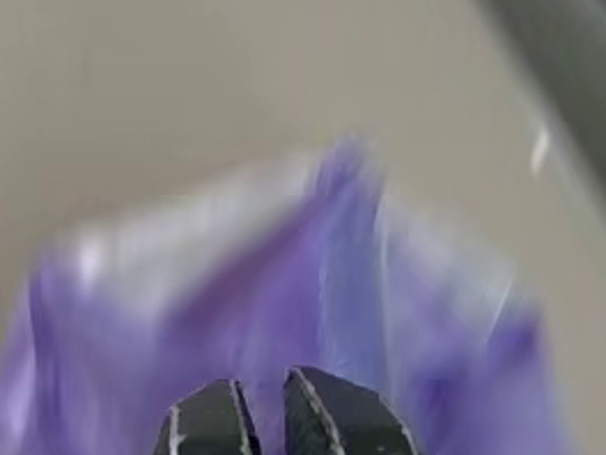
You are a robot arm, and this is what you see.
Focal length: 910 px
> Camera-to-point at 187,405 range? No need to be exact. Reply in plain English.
About 84 millimeters from the camera.
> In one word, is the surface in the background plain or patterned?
Plain
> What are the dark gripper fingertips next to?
They are next to the crumpled purple item.
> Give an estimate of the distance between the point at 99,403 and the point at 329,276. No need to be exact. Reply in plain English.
Around 38 millimeters.
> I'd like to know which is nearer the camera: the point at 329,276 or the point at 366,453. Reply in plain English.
The point at 366,453 is nearer the lens.
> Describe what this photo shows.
A blurry, crumpled purple item with pale, see-through parts, which looks like a plastic bag or wrapper, lies on a plain beige-grey surface. Two dark gripper fingertips reach in from the bottom edge, and a darker grey strip crosses the top right corner.
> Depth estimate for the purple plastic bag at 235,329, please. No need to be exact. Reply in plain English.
It's 130 millimeters away.
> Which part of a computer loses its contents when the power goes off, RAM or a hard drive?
RAM
